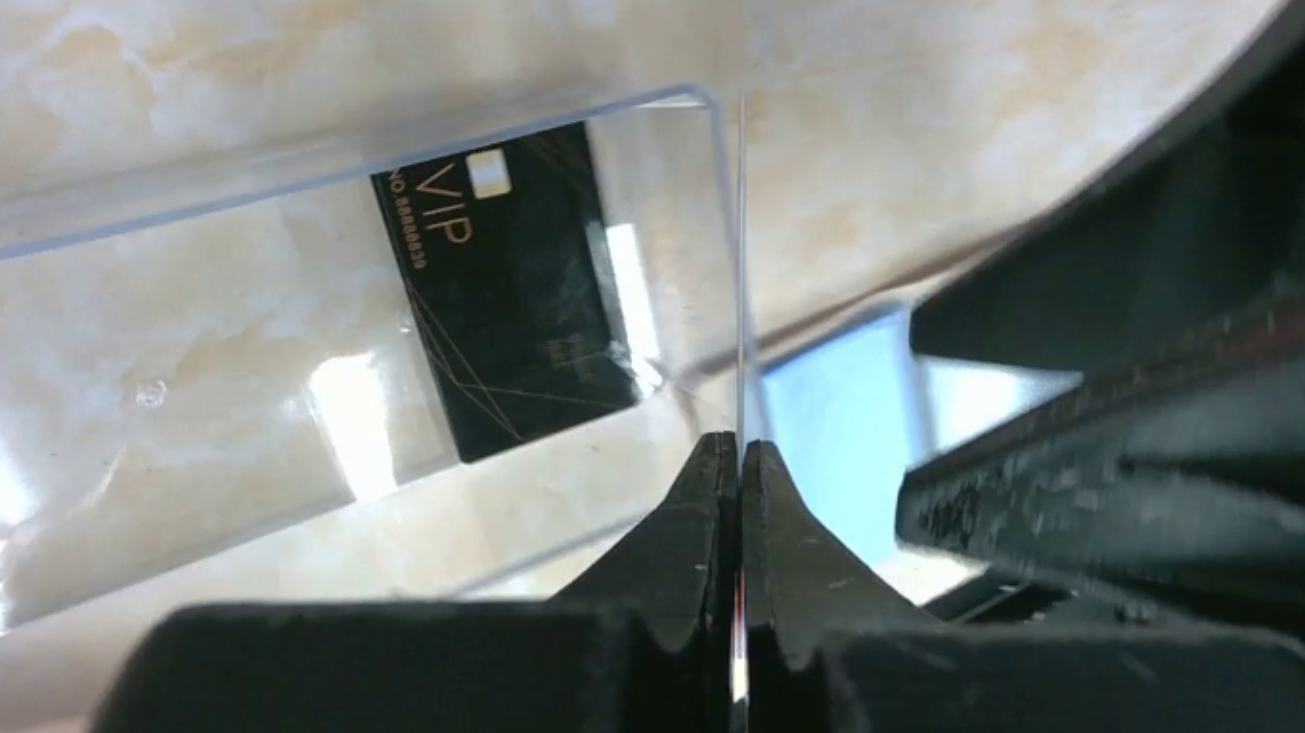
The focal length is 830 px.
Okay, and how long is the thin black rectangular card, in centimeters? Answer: 8.3 cm.
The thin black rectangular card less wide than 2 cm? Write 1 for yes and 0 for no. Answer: 0
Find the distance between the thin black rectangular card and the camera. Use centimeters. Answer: 21.9 cm.
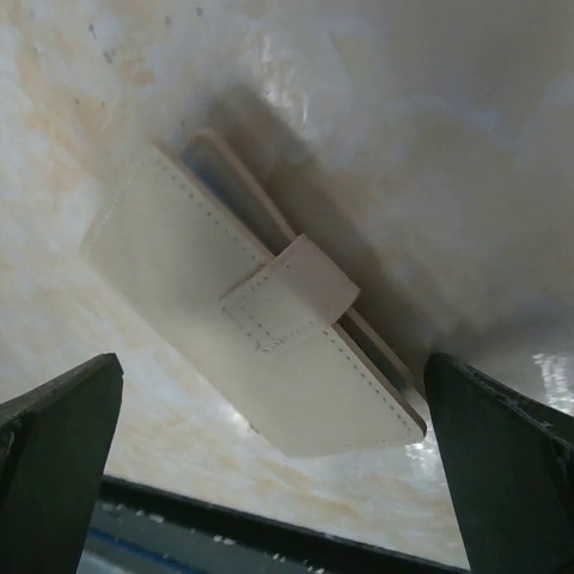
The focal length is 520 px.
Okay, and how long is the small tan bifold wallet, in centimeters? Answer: 10.5 cm.
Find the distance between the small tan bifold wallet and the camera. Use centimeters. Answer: 14.0 cm.
